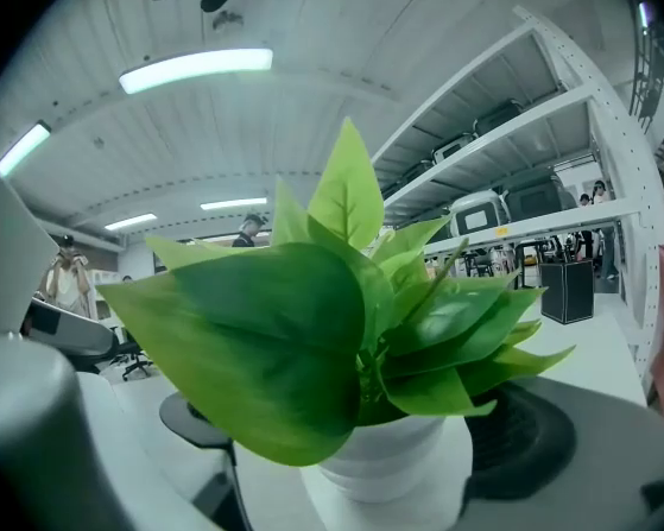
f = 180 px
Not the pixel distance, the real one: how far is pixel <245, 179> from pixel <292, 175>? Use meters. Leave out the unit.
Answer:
0.909
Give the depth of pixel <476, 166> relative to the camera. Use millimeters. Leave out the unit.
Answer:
815
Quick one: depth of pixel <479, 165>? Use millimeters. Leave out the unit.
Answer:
797
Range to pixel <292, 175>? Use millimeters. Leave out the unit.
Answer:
3334
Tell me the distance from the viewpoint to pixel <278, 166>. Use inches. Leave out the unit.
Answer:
119.2
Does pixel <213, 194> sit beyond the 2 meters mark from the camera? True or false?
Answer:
true
